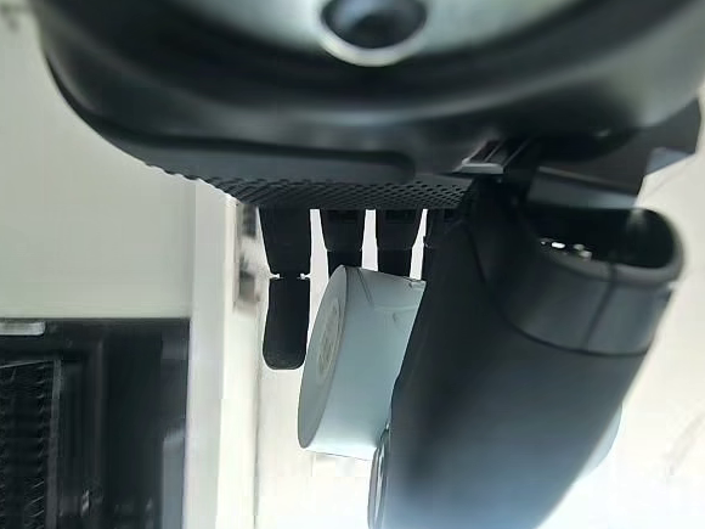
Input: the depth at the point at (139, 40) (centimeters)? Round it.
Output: Maybe 5 cm.
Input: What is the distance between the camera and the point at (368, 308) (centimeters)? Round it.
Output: It's roughly 12 cm from the lens.
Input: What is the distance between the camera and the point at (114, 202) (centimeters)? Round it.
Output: I'd estimate 46 cm.
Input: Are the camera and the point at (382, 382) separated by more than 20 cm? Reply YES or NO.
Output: NO.
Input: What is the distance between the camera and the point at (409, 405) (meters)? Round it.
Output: The point at (409, 405) sits about 0.07 m away.
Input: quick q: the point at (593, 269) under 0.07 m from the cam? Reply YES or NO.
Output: YES.
